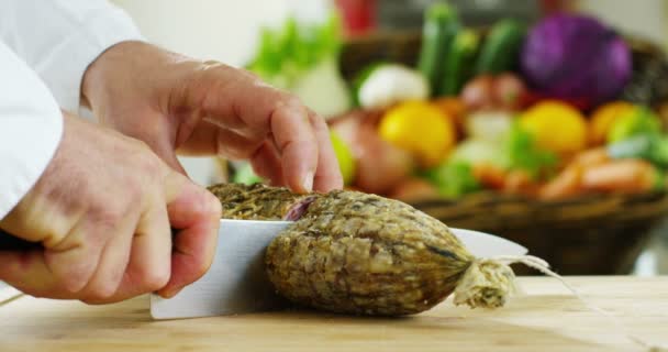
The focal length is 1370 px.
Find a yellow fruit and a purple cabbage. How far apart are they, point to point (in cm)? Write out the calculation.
Yellow fruit: pixel (419, 131), depth ~ 161.4 cm
Purple cabbage: pixel (576, 59), depth ~ 174.3 cm
Difference in the image plane ~ 22.9 cm
Depth difference = 174.3 - 161.4 = 12.9 cm
Total distance = sqrt(difference in the image plane**2 + depth difference**2) = sqrt(22.9**2 + 12.9**2) = 26.3 cm
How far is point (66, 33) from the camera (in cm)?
115.9
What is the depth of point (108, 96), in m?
1.117
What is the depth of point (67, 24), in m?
1.163
